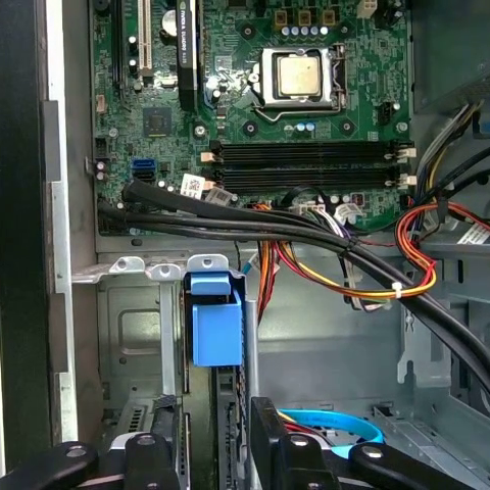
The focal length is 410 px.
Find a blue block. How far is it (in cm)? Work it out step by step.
Pixel: (216, 322)
Endpoints: (217, 304), (217, 365)
Size in the image = 365 - 304 = 61 px
Real size ≈ 2.6 cm
Depth = focal length · real size / size in the image = 410 · 2.6 / 61 = 17.5 cm
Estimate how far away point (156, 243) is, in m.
0.32
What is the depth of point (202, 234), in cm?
24.2
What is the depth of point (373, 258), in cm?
24.6
